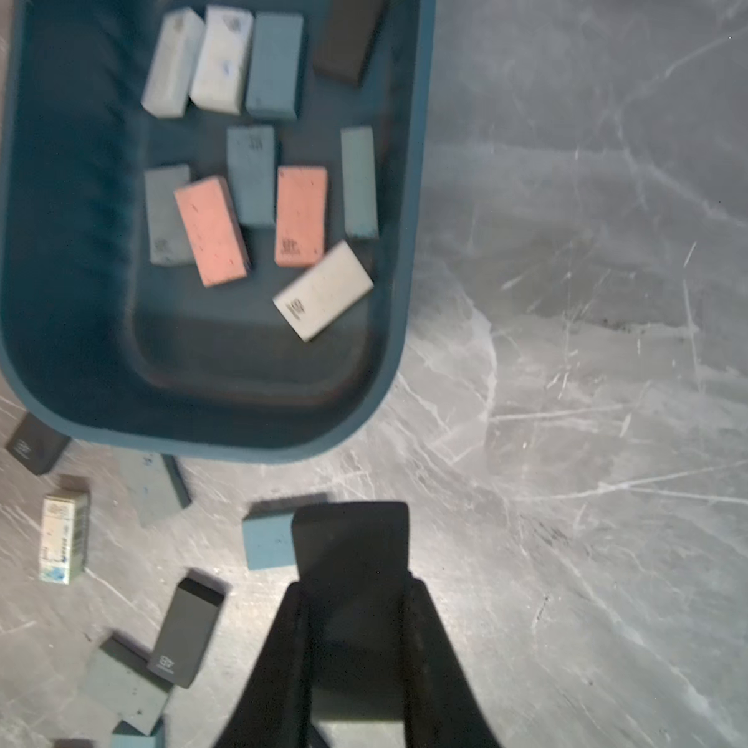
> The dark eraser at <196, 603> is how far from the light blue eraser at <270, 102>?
In the real scene, the light blue eraser at <270, 102> and the dark eraser at <196, 603> are separated by 9.5 inches, point to point.
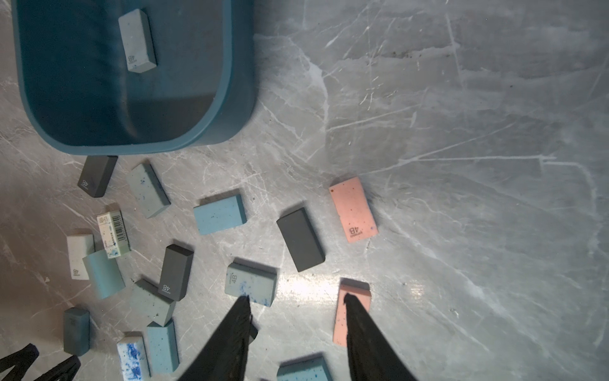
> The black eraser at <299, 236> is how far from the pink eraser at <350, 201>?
In the real scene, the pink eraser at <350, 201> and the black eraser at <299, 236> are separated by 1.9 inches, point to point.
